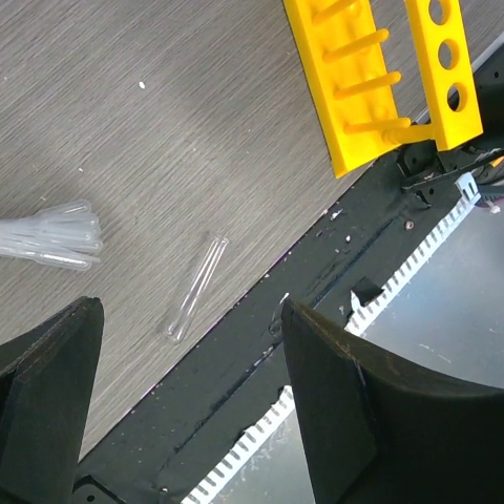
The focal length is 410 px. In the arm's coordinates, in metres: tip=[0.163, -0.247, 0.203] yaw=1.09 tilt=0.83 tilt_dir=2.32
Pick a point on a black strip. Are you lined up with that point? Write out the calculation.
Black strip: at (153, 457)
Going straight down, the gripper lands at: (112, 252)
Error right in the image: about 0.032 m
Error up in the image: about -0.183 m
Image right, in the arm's axes = (cos(yaw), sin(yaw)) = (cos(1.09), sin(1.09)) = (0.462, 0.887)
Image up, in the arm's axes = (-sin(yaw), cos(yaw)) = (-0.887, 0.462)
Move = error right * image right + error up * image up = 0.032 * (0.462, 0.887) + (-0.183) * (-0.887, 0.462) = (0.177, -0.056) m
Goal = tip + move = (0.163, -0.247) + (0.177, -0.056) = (0.340, -0.303) m
Distance to move = sqrt(0.177^2 + (-0.056)^2) = 0.186 m
Lined up (within 0.02 m)? 0.186 >= 0.02, so no
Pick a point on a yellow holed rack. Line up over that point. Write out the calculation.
Yellow holed rack: at (338, 37)
Going straight down, the gripper lands at: (112, 252)
Error right in the image: about 0.194 m
Error up in the image: about 0.181 m
Image right, in the arm's axes = (cos(yaw), sin(yaw)) = (cos(1.09), sin(1.09)) = (0.462, 0.887)
Image up, in the arm's axes = (-sin(yaw), cos(yaw)) = (-0.887, 0.462)
Move = error right * image right + error up * image up = 0.194 * (0.462, 0.887) + 0.181 * (-0.887, 0.462) = (-0.071, 0.256) m
Goal = tip + move = (0.163, -0.247) + (-0.071, 0.256) = (0.092, 0.009) m
Distance to move = sqrt((-0.071)^2 + 0.256^2) = 0.266 m
Lined up already (within 0.02 m)? 0.266 >= 0.02, so no
